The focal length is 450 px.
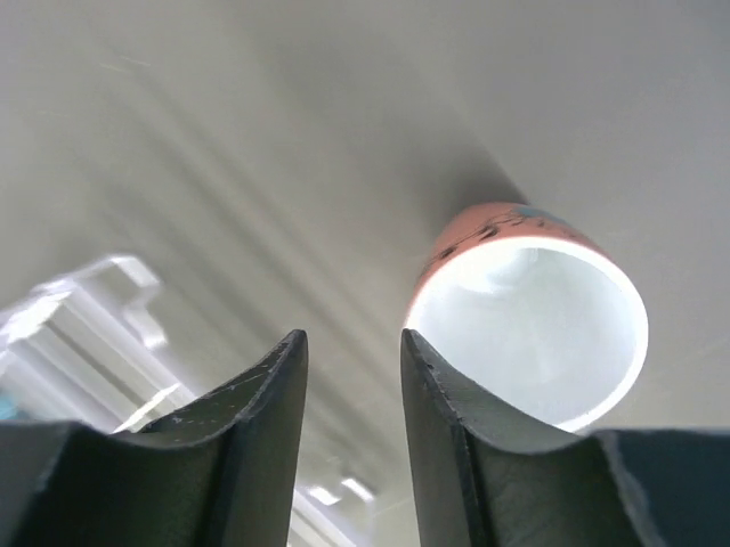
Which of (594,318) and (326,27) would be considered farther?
(326,27)

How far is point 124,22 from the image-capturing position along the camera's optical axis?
0.235m

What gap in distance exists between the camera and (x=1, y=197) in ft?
0.948

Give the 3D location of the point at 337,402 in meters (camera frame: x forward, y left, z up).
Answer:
(0.309, 0.019, -0.087)

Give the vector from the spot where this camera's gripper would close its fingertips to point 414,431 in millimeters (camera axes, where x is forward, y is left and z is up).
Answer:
(-36, -16, -19)

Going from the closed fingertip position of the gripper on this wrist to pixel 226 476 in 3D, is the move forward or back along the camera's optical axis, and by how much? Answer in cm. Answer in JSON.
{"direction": "back", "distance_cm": 9.1}

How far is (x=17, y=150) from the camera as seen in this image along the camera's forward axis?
274 millimetres

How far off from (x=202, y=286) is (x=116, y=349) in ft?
0.305

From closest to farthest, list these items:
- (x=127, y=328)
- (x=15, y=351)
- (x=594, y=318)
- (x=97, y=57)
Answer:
(x=594, y=318)
(x=97, y=57)
(x=127, y=328)
(x=15, y=351)

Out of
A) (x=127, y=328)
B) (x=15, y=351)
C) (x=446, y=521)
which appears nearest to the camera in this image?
(x=446, y=521)

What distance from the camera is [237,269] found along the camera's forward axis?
0.281 m

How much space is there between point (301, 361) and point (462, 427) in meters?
0.066

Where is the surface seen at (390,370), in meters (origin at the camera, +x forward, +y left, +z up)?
(0.292, -0.017, -0.061)

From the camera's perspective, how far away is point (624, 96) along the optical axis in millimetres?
210

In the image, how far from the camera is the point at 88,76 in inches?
9.81

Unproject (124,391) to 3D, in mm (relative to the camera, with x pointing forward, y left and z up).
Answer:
(336, 182, -87)

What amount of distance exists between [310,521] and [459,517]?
1.113 ft

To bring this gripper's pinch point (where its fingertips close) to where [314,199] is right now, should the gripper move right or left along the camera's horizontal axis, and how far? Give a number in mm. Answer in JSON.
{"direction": "left", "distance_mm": 25}

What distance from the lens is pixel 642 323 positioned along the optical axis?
0.476ft

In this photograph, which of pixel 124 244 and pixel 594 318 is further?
pixel 124 244

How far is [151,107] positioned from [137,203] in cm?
5.9

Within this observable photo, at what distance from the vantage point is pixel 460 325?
8.74 inches

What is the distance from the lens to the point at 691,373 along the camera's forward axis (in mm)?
258

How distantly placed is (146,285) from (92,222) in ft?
0.169

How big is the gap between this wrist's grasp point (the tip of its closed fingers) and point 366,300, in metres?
0.125

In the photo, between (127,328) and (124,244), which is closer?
(124,244)

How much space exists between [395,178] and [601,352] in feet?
0.444
